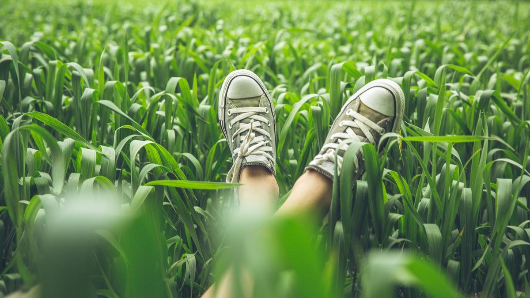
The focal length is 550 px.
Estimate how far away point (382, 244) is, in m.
0.805
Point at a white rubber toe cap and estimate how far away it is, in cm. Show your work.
Pixel: (379, 100)
Edges: (364, 92), (395, 110)
Size in pixels = √((395 - 364)² + (110 - 92)²) = 36 px
Real size ≈ 6.1 cm
Distance from the camera = focal length × real size / size in pixels = 550 × 6.1 / 36 = 93.2 cm
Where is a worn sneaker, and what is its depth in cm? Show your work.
Pixel: (248, 122)
Edges: (240, 69), (253, 164)
Size in pixels = √((253 - 240)² + (164 - 69)²) = 96 px
Real size ≈ 17.9 cm
Distance from the camera = focal length × real size / size in pixels = 550 × 17.9 / 96 = 102.6 cm
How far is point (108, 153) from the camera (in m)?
0.829
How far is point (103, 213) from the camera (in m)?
0.510
